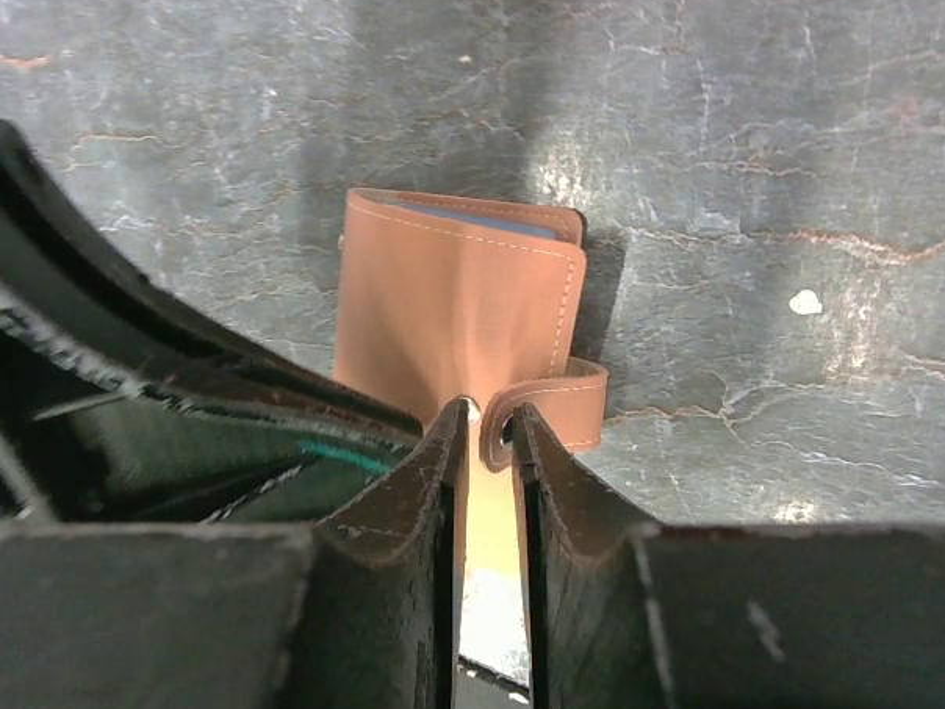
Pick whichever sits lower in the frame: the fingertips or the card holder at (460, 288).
the fingertips
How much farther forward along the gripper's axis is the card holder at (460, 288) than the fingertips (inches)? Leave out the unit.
1.3
